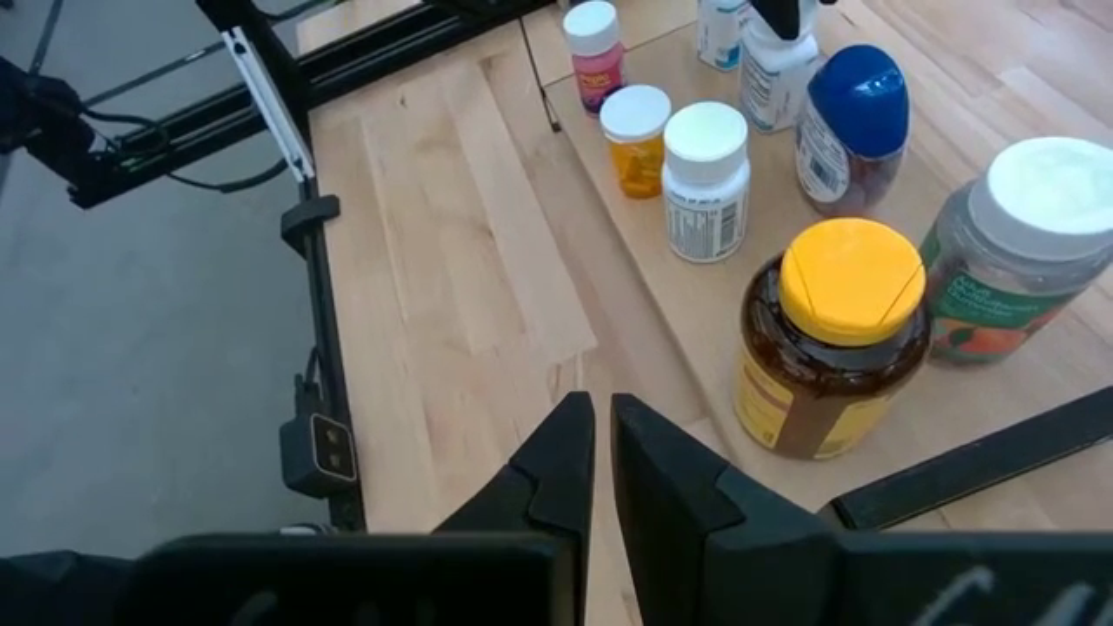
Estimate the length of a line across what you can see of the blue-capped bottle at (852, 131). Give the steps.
Real size ≈ 6.2 cm
Edges: (797, 131), (908, 131)
Size in pixels = 908 − 797 = 111 px
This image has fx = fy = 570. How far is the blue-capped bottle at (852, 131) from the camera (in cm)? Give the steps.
Distance = focal length × real size / size in pixels = 570 × 6.2 / 111 = 31.8 cm
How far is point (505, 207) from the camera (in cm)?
49.2
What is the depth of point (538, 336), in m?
0.424
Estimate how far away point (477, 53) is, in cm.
60.8
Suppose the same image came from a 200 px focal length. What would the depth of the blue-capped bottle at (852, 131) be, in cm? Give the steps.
Distance = focal length × real size / size in pixels = 200 × 6.2 / 111 = 11.2 cm
